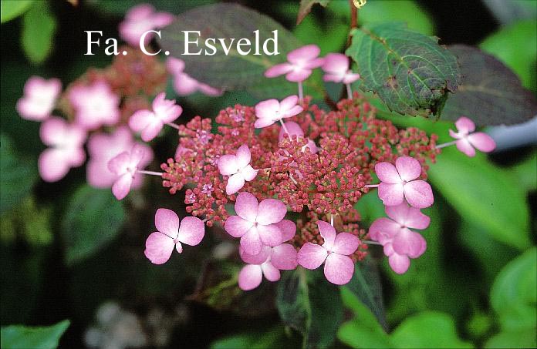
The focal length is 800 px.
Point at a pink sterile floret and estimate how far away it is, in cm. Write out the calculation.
Pixel: (400, 235)
Edges: (400, 273), (401, 203)
Apparent size = √((401 − 400)² + (273 − 203)²) = 70 px
Actual size ≈ 2.7 cm
Depth = focal length × actual size / apparent size = 800 × 2.7 / 70 = 30.9 cm
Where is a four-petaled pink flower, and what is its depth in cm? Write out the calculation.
Pixel: (268, 260)
Edges: (241, 287), (295, 231)
Apparent size = √((295 − 241)² + (287 − 231)²) = 78 px
Actual size ≈ 2.9 cm
Depth = focal length × actual size / apparent size = 800 × 2.9 / 78 = 29.7 cm
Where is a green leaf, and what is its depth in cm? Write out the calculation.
Pixel: (404, 68)
Edges: (352, 34), (447, 94)
Apparent size = √((447 − 352)² + (94 − 34)²) = 112 px
Actual size ≈ 4.4 cm
Depth = focal length × actual size / apparent size = 800 × 4.4 / 112 = 31.4 cm
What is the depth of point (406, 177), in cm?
29.1
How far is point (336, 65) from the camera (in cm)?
35.3
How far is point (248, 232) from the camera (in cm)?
27.9
